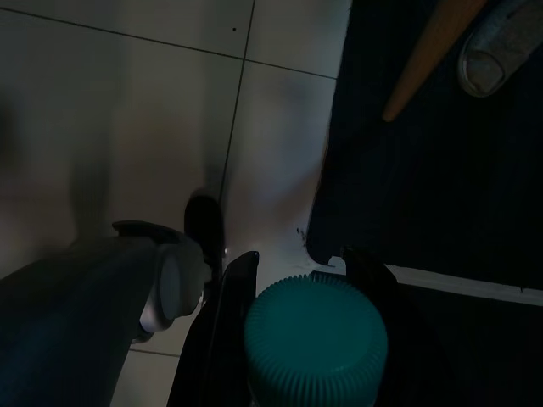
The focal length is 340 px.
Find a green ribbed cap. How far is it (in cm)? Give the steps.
Pixel: (316, 334)
Opposite edges: (244, 340), (386, 340)
Apparent size = 386 − 244 = 142 px
Actual size ≈ 2.7 cm
Depth = focal length × actual size / apparent size = 340 × 2.7 / 142 = 6.5 cm
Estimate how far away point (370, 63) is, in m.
0.602
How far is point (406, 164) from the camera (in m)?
0.605
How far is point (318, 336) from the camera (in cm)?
6.5
